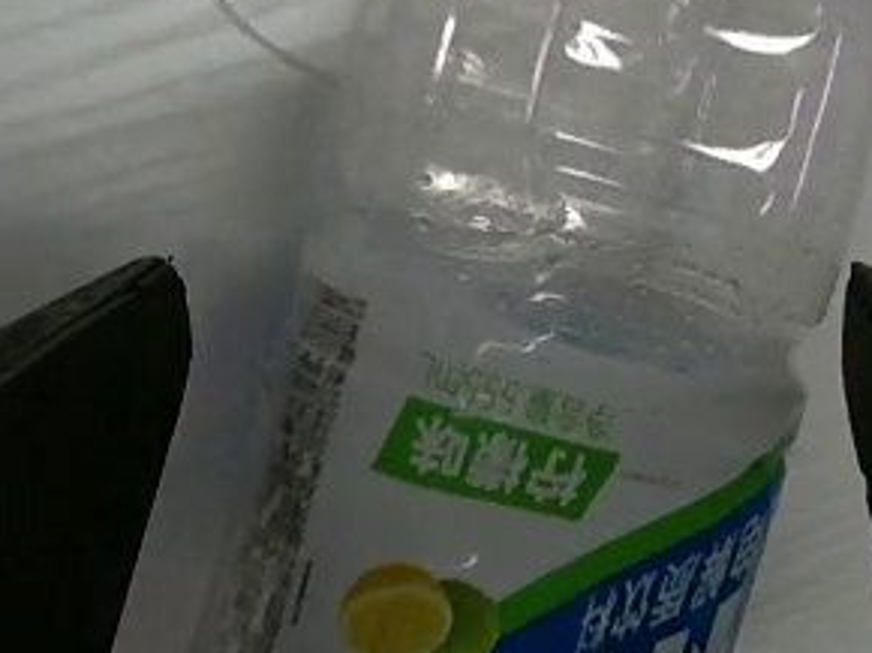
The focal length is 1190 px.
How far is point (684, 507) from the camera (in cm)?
13.7
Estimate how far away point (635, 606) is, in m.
0.135
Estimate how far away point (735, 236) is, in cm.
20.7
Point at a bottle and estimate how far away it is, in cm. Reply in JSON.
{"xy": [623, 49], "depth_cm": 20.2}
